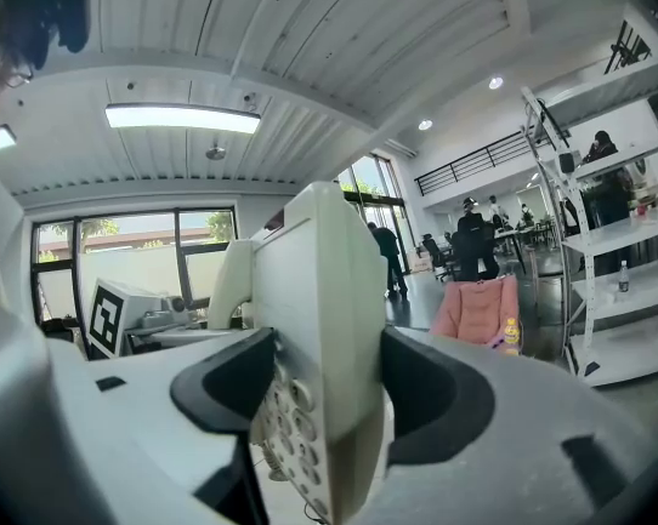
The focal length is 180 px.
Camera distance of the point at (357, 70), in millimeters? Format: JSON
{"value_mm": 1108}
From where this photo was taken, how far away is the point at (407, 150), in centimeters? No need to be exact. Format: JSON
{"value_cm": 642}
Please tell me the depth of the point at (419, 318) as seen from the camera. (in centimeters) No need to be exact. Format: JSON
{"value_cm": 247}
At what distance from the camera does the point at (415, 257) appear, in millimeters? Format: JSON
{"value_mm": 5820}
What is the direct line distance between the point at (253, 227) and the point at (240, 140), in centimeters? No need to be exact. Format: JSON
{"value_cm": 142}
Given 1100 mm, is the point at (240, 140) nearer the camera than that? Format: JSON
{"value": false}
